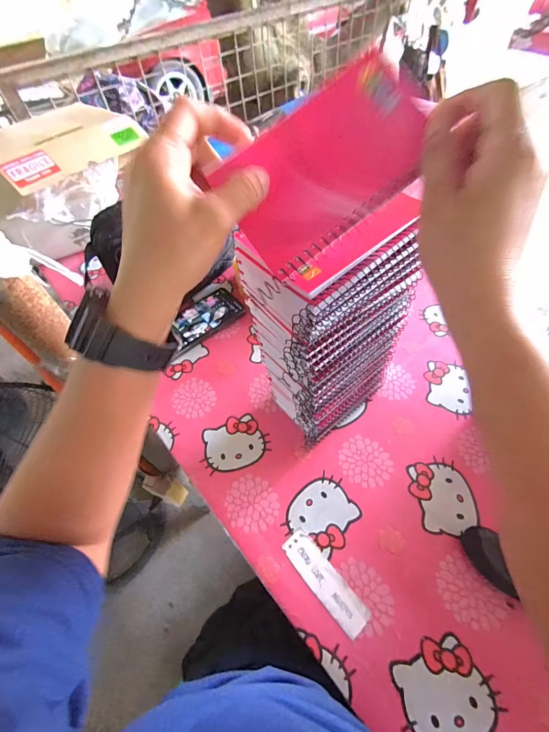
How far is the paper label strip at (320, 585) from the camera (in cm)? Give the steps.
Edge pixels: (289, 536), (363, 630)
Physical size ≈ 12.8 cm
Size in the image = √((363 - 289)² + (630 - 536)²) = 120 px
Focal length ≈ 330 px
Depth = focal length · physical size / size in the image = 330 · 12.8 / 120 = 35.2 cm
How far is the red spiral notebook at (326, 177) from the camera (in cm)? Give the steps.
Edge pixels: (242, 232), (414, 97)
Physical size ≈ 13.7 cm
Size in the image = √((414 - 242)² + (232 - 97)²) = 219 px
Depth = focal length · physical size / size in the image = 330 · 13.7 / 219 = 20.6 cm
